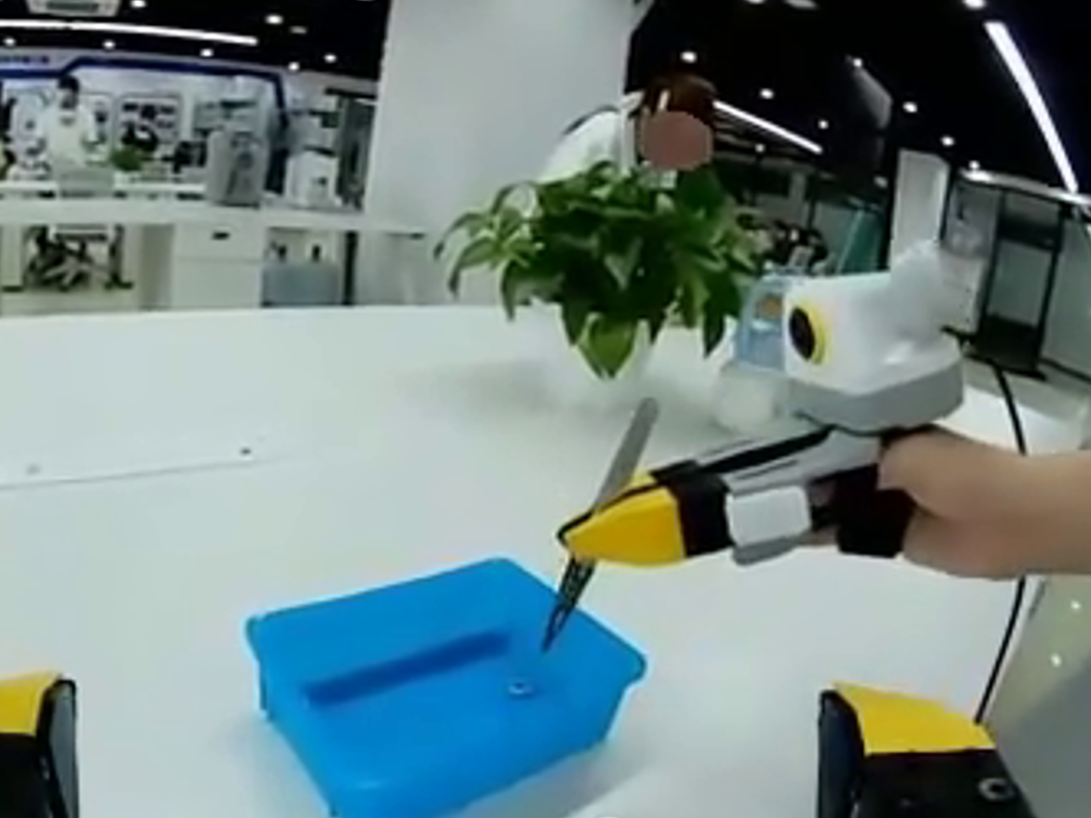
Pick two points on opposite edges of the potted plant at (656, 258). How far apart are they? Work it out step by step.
True size ≈ 32.1 cm
Endpoints: (500, 296), (746, 237)
Size in the image = √((746 - 500)² + (296 - 237)²) = 253 px
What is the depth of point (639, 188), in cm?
79.1
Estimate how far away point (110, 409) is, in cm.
65.8
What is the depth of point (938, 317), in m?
0.227
